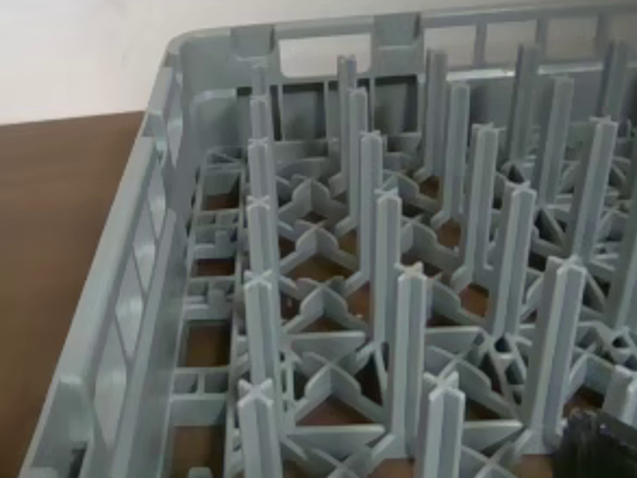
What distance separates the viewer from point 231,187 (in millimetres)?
459

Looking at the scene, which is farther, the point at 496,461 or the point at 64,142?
the point at 64,142

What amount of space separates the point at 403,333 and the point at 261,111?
222 millimetres

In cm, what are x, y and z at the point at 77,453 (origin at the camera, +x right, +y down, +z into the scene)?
(-6.8, 6.0, 19.7)

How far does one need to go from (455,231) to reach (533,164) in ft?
0.26

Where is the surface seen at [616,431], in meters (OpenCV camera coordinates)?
(0.035, 0.023, 0.091)

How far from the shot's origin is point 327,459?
27.9 cm

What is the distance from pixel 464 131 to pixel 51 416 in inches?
13.13

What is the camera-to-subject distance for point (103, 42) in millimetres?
569

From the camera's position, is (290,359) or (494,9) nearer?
(290,359)

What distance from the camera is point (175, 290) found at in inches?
13.50

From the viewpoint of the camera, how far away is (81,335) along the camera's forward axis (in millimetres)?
215

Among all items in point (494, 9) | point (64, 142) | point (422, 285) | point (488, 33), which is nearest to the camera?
point (422, 285)

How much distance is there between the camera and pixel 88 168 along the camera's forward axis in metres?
0.53

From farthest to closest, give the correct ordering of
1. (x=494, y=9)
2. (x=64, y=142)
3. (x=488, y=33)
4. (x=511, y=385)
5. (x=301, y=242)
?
(x=64, y=142) > (x=488, y=33) > (x=494, y=9) > (x=301, y=242) > (x=511, y=385)

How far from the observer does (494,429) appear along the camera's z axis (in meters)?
0.30

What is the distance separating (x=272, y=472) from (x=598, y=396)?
0.539 ft

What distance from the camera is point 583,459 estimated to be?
0.10 m

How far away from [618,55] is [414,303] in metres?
0.27

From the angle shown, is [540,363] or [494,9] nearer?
[540,363]

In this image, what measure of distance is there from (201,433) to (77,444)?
108mm

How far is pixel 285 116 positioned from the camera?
19.42 inches

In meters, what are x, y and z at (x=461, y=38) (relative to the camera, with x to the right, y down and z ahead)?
(0.097, -0.140, 0.496)
